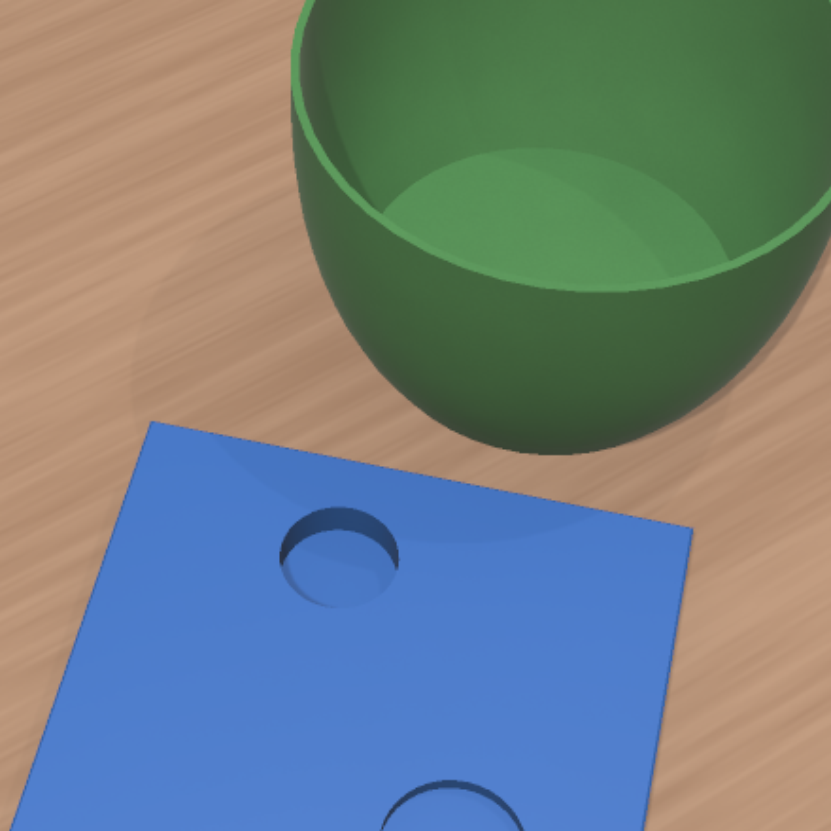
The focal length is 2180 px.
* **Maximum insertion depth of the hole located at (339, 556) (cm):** 0.8
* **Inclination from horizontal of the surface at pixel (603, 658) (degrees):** 0
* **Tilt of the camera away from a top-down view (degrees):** 36
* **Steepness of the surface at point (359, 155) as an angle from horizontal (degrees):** 72
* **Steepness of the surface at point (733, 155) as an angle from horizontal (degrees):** 72
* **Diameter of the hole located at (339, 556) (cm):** 2.2
